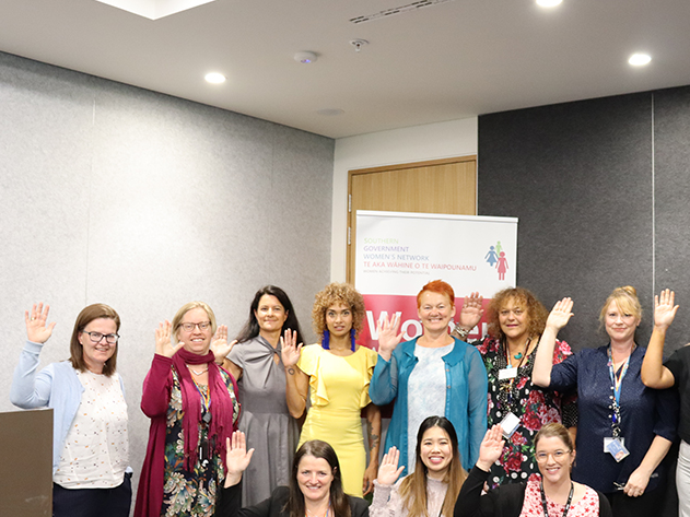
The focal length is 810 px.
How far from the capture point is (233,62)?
447 centimetres

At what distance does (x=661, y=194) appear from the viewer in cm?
455

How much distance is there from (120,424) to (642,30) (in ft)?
10.1

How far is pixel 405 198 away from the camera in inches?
228

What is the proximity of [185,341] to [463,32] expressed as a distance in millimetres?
2050

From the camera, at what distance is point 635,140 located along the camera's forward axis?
15.3 feet

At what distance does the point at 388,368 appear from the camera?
4.29 meters

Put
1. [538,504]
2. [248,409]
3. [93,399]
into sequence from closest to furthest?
1. [538,504]
2. [93,399]
3. [248,409]

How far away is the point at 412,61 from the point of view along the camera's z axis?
4.34m

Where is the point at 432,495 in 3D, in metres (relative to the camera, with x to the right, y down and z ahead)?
(0.38, 1.04, 3.47)

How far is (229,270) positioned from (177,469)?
5.69 ft

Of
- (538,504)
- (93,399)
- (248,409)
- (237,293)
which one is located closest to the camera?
(538,504)

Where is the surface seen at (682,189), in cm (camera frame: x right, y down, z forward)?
(193, -40, 447)

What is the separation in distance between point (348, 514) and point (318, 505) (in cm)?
14

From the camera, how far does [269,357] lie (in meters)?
4.62

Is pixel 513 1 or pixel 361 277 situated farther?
pixel 361 277

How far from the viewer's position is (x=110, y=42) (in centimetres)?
424

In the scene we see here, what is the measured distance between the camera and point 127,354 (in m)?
4.84

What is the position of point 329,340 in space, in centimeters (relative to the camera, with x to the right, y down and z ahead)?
(-8, 47, 459)

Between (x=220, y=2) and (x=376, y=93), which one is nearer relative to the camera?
(x=220, y=2)

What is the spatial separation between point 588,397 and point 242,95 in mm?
2770

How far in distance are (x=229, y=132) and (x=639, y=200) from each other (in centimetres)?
270

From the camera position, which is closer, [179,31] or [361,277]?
[179,31]
